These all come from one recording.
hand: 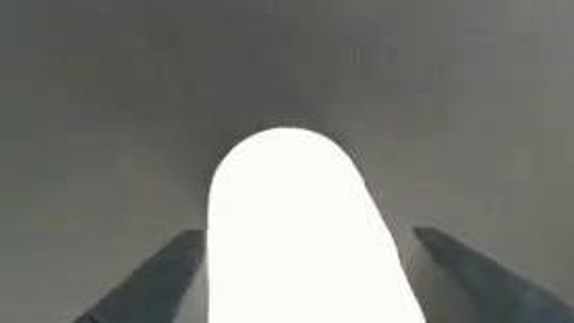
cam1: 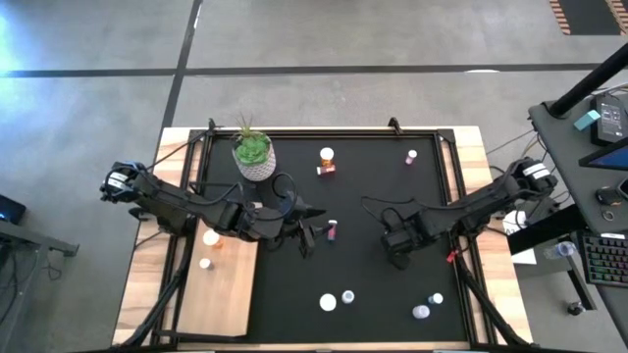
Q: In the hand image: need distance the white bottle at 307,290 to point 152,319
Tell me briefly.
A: approx 3 centimetres
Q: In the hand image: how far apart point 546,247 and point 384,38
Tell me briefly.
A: About 6 centimetres apart.
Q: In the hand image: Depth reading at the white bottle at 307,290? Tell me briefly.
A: Approximately 9 centimetres.
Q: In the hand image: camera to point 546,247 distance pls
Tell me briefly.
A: The depth is 16 centimetres.
